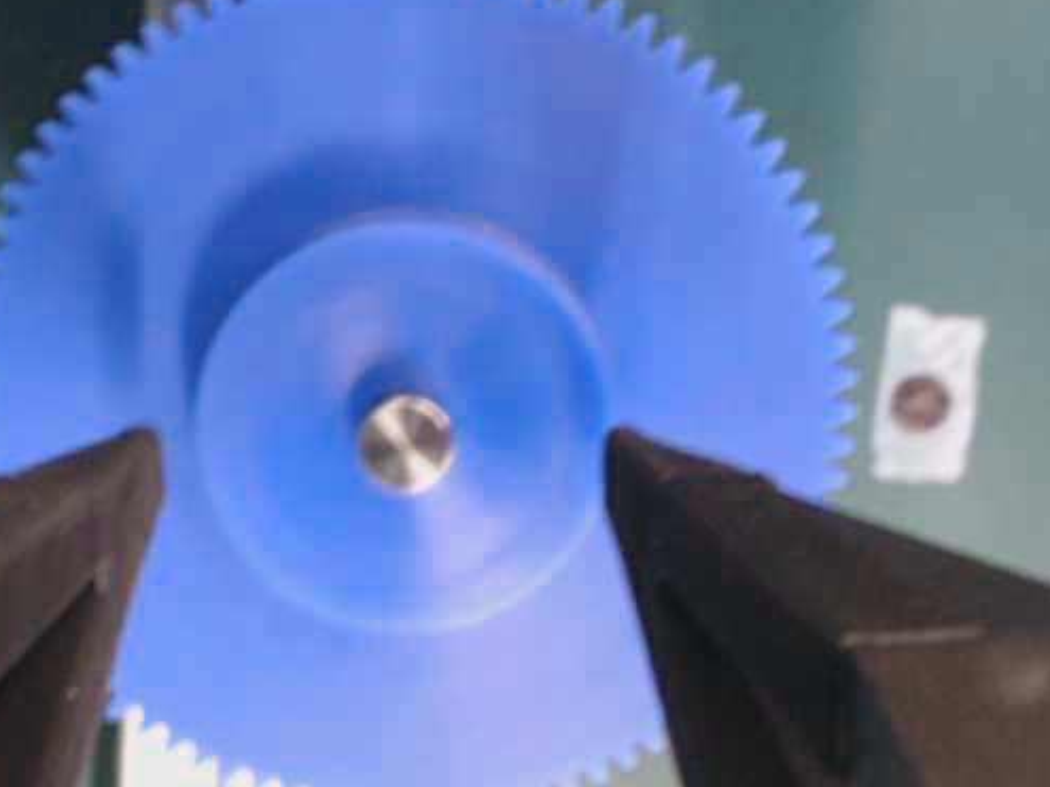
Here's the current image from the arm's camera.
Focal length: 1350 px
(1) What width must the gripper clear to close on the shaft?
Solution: about 1.2 centimetres
